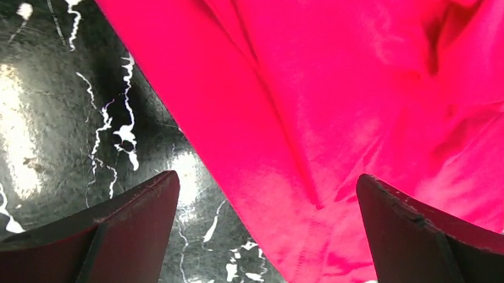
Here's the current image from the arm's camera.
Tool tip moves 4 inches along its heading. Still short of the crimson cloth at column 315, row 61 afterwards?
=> No
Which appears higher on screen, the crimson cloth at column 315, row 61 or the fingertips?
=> The crimson cloth at column 315, row 61
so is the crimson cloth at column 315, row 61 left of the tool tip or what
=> No
